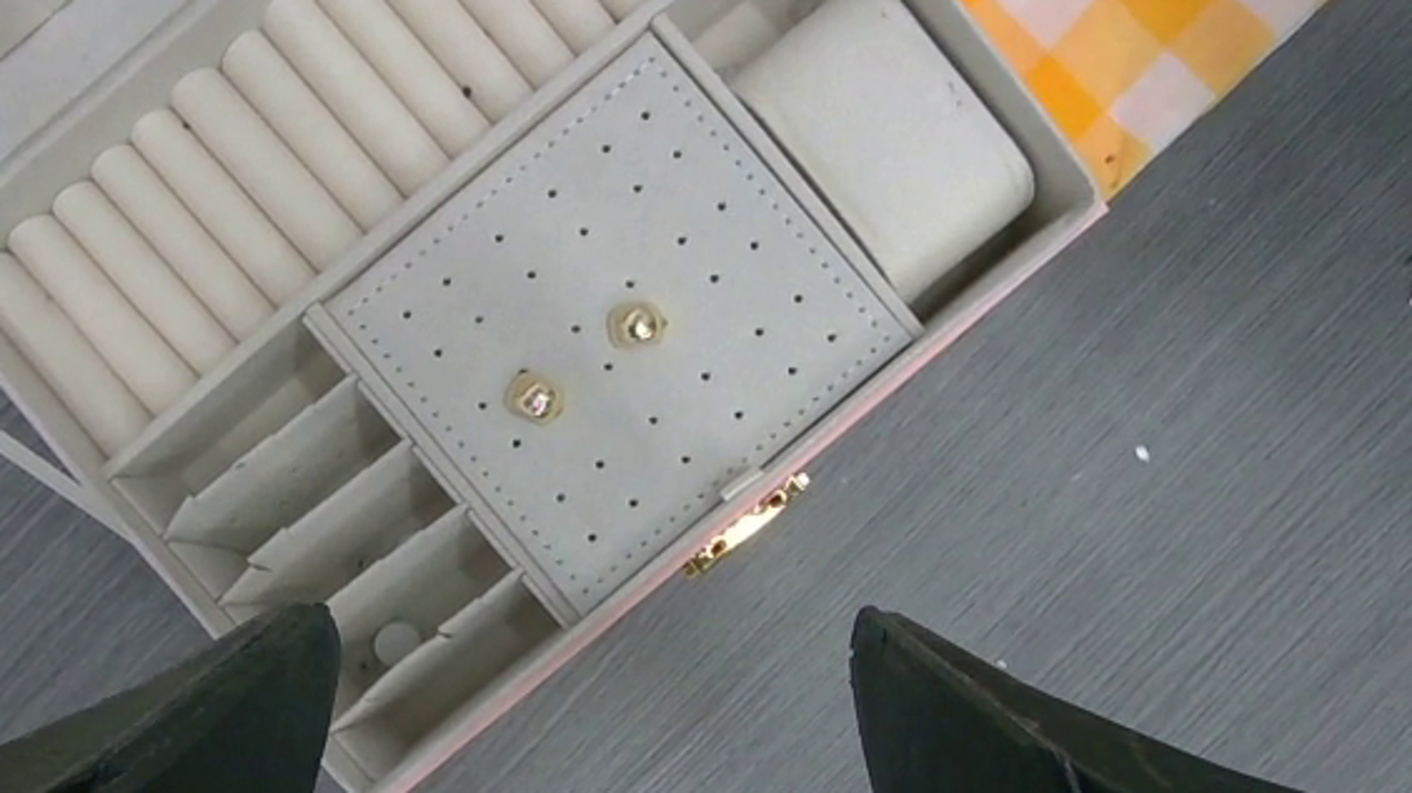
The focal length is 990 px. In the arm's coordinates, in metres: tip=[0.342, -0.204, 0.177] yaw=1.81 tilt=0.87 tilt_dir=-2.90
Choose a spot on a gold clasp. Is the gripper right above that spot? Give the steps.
Gold clasp: pixel (779, 499)
Where the gripper would land: (595, 578)
Gap right in the image ≈ 0.044 m
Gap up in the image ≈ 0.019 m
Image right, in the arm's axes = (cos(yaw), sin(yaw)) = (cos(1.81), sin(1.81)) = (-0.237, 0.972)
Image up, in the arm's axes = (-sin(yaw), cos(yaw)) = (-0.972, -0.237)
Move = gap right × image right + gap up × image up = 0.044 × (-0.237, 0.972) + 0.019 × (-0.972, -0.237) = (-0.029, 0.038) m
Target = tip + move = (0.342, -0.204) + (-0.029, 0.038) = (0.313, -0.166) m
Length of the move = √((-0.029)² + 0.038²) = 0.048 m
Lined up (within 0.02 m)? 0.048 ≥ 0.02, so no
